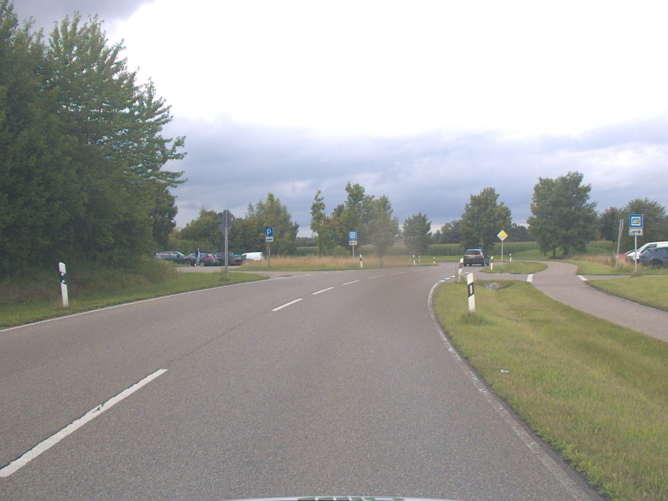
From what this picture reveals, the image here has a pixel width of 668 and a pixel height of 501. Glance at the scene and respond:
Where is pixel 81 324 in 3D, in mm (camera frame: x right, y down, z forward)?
(-4766, 1334, 12614)

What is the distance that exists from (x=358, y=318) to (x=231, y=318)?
2.74m

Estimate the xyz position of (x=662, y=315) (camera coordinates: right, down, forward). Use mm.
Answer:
(8297, 1552, 17272)

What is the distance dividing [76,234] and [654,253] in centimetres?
3860

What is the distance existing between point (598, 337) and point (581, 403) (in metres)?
6.26

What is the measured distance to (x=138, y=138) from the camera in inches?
938

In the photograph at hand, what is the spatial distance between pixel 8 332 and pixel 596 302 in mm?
16450

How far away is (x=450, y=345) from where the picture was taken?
11.1 m

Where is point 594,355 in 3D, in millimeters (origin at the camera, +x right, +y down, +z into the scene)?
(4010, 1543, 10515)

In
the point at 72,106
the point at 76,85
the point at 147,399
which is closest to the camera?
the point at 147,399

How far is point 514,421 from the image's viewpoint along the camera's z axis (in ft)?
20.2

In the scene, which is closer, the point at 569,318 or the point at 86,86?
the point at 569,318

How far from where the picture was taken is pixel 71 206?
20293 millimetres

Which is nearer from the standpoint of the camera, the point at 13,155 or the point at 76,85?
the point at 13,155

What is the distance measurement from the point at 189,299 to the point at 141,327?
6564 mm

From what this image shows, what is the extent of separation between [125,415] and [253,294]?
14968mm

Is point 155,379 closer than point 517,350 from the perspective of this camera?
Yes

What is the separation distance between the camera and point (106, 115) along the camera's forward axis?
23.8 meters

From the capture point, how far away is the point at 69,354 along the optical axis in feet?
30.2

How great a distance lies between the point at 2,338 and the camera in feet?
34.7

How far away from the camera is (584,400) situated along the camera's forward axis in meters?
6.88

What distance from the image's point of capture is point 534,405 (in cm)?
657

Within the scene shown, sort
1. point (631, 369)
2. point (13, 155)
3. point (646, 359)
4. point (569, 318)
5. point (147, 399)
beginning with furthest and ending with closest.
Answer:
point (13, 155)
point (569, 318)
point (646, 359)
point (631, 369)
point (147, 399)
